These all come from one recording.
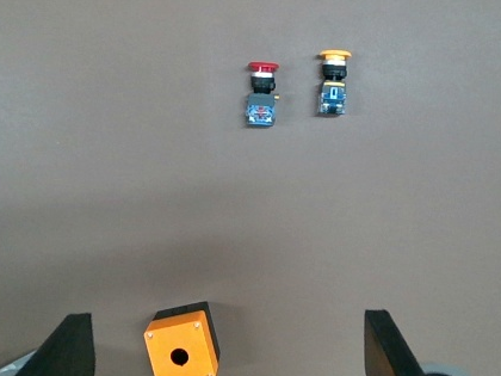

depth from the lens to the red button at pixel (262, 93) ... 22.3 in
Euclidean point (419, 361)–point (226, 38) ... 19.4 in
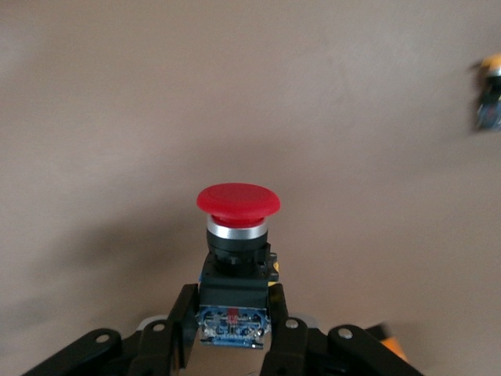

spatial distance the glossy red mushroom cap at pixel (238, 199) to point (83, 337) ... 3.1 in
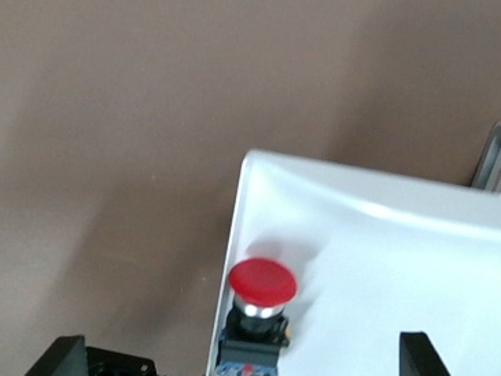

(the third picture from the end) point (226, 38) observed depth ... 22.6 in
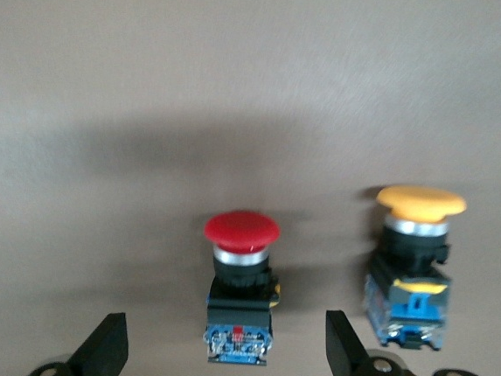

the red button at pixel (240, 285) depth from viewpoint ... 6.7 in
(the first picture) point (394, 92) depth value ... 22.6 in
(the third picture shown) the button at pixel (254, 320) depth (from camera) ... 11.8 in
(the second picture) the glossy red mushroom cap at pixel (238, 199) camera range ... 5.5 in
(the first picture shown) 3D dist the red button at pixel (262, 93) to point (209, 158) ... 4.2 in
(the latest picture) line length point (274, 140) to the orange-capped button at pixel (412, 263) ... 3.6 in
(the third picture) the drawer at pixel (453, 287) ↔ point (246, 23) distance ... 9.9 in
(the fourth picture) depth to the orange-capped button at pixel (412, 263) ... 6.4 in
